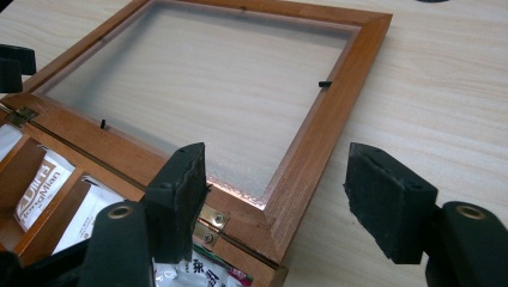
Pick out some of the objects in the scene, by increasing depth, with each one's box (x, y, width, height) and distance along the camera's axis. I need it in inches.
1. white tea packet: [54, 176, 71, 78]; 6.1 in
2. white tea packet: [14, 149, 60, 82]; 7.2 in
3. wooden box: [0, 0, 392, 286]; 8.3 in

